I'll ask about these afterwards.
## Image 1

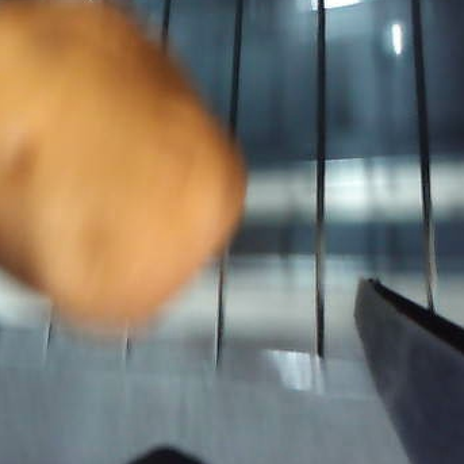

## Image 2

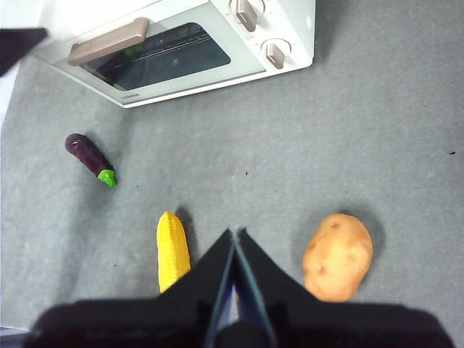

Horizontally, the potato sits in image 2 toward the right.
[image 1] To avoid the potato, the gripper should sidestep right.
